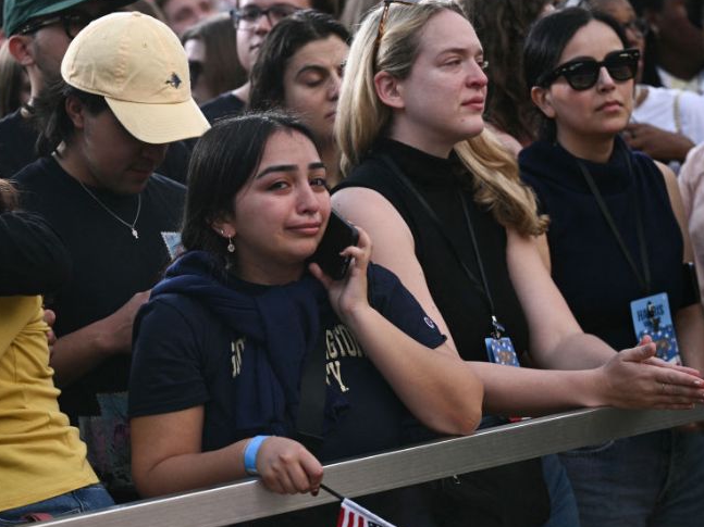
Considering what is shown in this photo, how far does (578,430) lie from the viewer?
5.90 meters

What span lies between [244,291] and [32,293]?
736 mm

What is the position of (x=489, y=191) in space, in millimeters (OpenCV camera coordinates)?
(363, -190, 6926)

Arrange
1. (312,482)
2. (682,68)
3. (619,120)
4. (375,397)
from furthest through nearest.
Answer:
(682,68), (619,120), (375,397), (312,482)

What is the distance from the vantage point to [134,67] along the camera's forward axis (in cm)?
676

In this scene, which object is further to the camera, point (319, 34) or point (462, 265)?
point (319, 34)

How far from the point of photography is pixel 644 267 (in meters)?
7.65

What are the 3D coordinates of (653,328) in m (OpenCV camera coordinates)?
(0.87, 0.19, 7.58)

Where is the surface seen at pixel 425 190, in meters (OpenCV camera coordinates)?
(0.19, -0.19, 6.84)

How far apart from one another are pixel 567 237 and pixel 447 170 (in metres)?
0.80

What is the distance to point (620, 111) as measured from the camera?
7977 mm

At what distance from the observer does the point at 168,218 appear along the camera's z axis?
702cm

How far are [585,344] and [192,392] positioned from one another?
1695mm

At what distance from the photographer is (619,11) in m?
10.4

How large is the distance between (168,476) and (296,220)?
29.7 inches

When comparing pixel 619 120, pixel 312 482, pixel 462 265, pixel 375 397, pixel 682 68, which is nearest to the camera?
pixel 312 482

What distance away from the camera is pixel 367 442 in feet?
18.2

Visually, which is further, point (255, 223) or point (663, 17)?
point (663, 17)

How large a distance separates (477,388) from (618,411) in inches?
19.9

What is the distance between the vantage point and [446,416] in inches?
222

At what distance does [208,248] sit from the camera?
5.86 meters

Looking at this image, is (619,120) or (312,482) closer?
(312,482)

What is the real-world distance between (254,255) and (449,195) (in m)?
1.20
